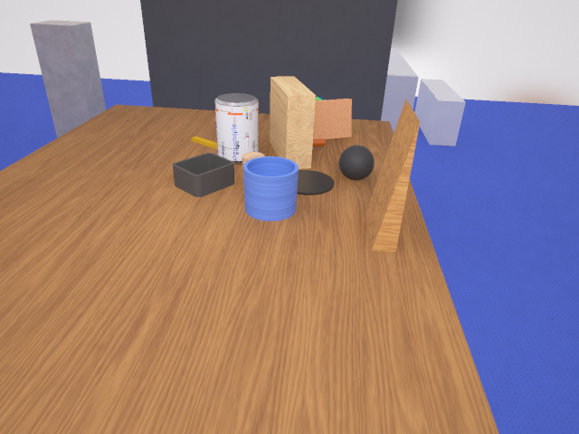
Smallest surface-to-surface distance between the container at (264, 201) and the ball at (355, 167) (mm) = 113
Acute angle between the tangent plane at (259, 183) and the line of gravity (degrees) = 0
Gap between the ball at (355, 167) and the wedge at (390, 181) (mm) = 87
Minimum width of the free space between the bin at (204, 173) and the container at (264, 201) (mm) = 60
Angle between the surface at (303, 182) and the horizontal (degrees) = 0
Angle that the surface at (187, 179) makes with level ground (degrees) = 90
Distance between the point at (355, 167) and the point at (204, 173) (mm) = 237
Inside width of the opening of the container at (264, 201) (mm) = 67
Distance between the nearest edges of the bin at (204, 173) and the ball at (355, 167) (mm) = 173
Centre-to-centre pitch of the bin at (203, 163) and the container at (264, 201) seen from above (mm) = 132
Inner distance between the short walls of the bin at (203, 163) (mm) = 69
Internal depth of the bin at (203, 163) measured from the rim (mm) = 31
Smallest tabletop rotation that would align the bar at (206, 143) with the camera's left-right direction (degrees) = 36
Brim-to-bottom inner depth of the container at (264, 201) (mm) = 63
